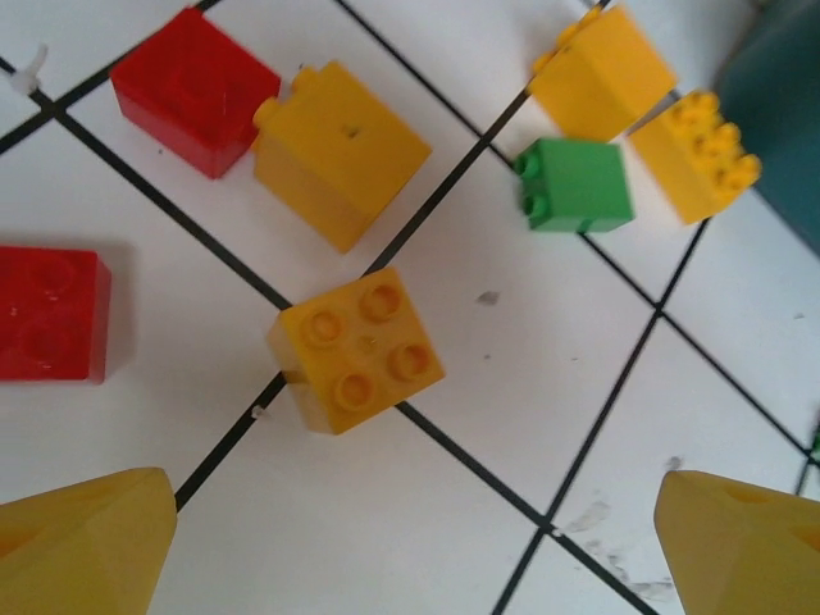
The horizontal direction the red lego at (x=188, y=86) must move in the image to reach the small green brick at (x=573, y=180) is right.
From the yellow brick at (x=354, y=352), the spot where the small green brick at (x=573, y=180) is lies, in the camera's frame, 7.4 centimetres to the right, 5.8 centimetres up and 6.6 centimetres forward.
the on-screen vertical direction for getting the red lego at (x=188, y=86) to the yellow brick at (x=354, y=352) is down
